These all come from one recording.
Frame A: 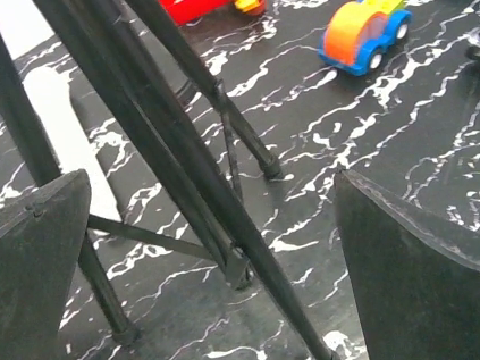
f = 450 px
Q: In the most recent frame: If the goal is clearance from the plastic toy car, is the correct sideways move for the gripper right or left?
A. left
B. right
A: A.
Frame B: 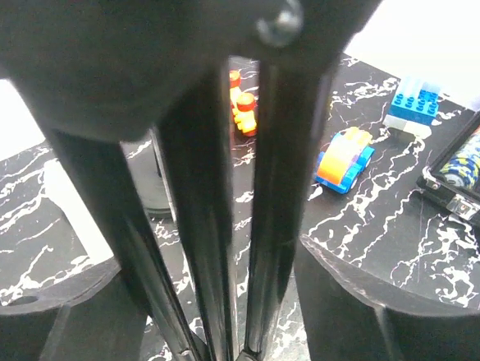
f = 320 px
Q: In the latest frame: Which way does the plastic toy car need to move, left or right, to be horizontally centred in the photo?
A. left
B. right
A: A.
